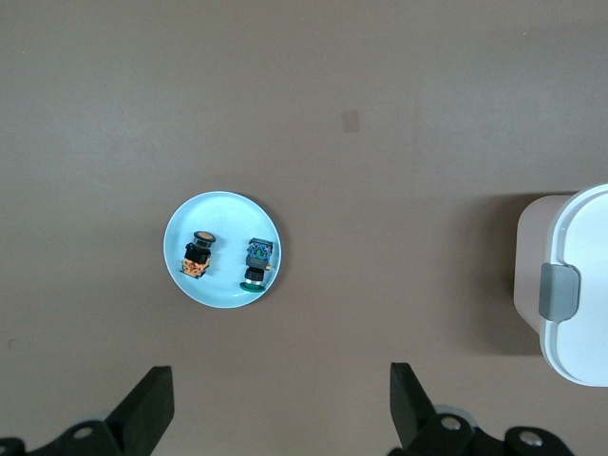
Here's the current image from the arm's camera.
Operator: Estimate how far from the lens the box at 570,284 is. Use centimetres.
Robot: Around 40.6 cm.
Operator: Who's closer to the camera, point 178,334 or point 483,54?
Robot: That would be point 483,54.
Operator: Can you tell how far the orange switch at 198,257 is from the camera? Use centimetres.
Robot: Around 55.8 cm.
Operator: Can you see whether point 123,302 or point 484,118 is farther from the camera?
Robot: point 123,302
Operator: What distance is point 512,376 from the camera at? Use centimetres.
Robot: It's about 58.7 cm away.
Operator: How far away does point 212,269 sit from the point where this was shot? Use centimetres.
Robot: It's about 59.0 cm away.
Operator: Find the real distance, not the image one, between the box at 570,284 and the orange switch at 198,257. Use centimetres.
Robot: approx 48.4 cm
